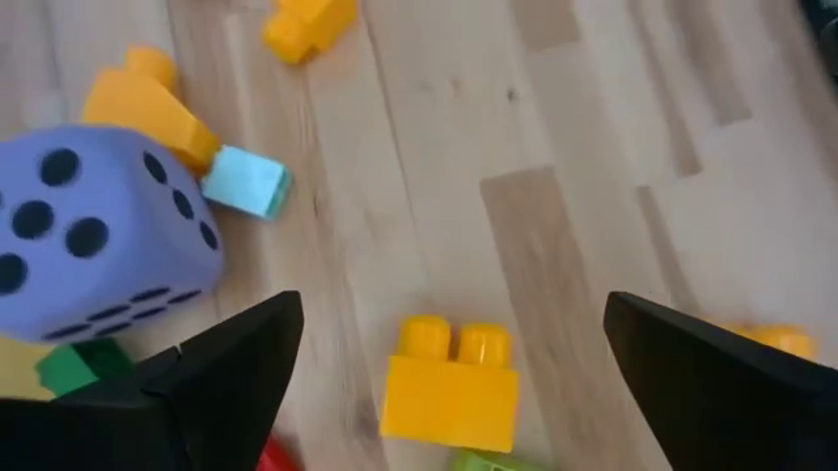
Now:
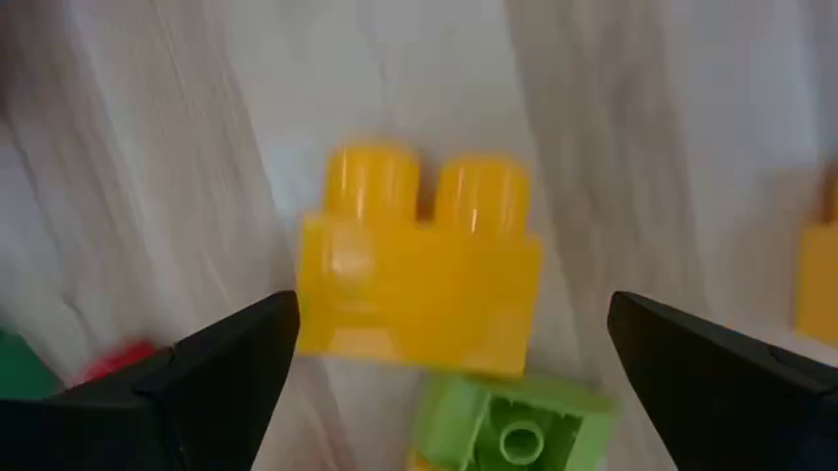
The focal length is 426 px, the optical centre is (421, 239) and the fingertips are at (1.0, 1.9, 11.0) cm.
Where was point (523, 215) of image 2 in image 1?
[508, 356]
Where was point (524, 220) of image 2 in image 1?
[509, 359]
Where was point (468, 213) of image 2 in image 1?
[477, 354]
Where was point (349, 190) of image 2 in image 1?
[413, 343]
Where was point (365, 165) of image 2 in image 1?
[422, 330]
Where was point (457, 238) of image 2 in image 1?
[472, 369]
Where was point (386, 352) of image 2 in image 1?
[432, 435]
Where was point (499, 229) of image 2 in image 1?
[495, 364]
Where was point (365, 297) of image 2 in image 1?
[421, 401]
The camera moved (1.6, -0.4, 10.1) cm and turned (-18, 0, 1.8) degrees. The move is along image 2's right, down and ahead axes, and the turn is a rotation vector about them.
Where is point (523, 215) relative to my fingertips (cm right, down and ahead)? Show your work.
Match in image 1: (508, 356)
Lens distortion: small, but the point shifts too little to triangulate reliably
Depth ~ 11.6 cm
Right of the camera = (x - centre x) * depth / focal length = (523 - 421) * 11.6 / 426 = 2.8 cm
Down from the camera = (y - centre y) * depth / focal length = (215 - 239) * 11.6 / 426 = -0.7 cm
Offset = (right, down, depth) - fingertips = (2.8, -0.7, 11.6) - (1.0, 1.9, 11.0) = (1.8, -2.6, 0.6) cm
Would closing now pinch that exact spot? no
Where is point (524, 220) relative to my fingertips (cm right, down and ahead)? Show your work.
Match in image 1: (509, 359)
Lens distortion: small, but the point shifts too little to triangulate reliably
Depth ~ 11.6 cm
Right of the camera = (x - centre x) * depth / focal length = (524 - 421) * 11.6 / 426 = 2.8 cm
Down from the camera = (y - centre y) * depth / focal length = (220 - 239) * 11.6 / 426 = -0.5 cm
Offset = (right, down, depth) - fingertips = (2.8, -0.5, 11.6) - (1.0, 1.9, 11.0) = (1.8, -2.4, 0.6) cm
Would closing now pinch that exact spot? no
